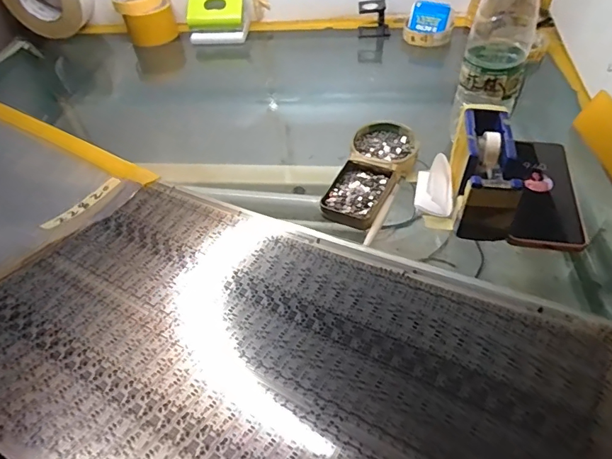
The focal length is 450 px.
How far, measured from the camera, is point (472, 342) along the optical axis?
0.346 meters

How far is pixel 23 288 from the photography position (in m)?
0.442

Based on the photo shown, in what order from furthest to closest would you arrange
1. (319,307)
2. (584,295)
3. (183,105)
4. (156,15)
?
(183,105) > (156,15) > (584,295) > (319,307)

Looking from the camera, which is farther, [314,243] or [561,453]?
[314,243]

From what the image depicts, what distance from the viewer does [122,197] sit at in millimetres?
539

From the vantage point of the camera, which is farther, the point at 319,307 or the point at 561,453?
the point at 319,307

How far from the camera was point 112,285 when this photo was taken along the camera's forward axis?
0.451 metres

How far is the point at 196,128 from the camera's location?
108.0cm

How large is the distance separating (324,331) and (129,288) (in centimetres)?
19.7

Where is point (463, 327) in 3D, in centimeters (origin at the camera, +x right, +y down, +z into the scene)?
(12.3, 7.7, 35.4)

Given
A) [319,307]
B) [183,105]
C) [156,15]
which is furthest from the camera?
[183,105]

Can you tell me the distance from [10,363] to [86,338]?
0.058m

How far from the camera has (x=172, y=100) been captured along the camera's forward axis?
101.0cm

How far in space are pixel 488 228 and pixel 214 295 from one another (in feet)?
0.898

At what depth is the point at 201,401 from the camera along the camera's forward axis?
35.3cm

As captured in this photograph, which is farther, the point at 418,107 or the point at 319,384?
the point at 418,107

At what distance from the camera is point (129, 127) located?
3.459 ft

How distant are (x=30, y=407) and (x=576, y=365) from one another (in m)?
0.394

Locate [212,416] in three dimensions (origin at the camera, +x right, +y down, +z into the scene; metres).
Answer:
(-0.071, 0.141, 0.344)

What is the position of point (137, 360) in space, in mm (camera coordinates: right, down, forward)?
(-143, 110, 383)

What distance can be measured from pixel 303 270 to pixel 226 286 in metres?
0.077

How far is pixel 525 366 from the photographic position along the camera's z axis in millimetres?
323

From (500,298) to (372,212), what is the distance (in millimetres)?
173
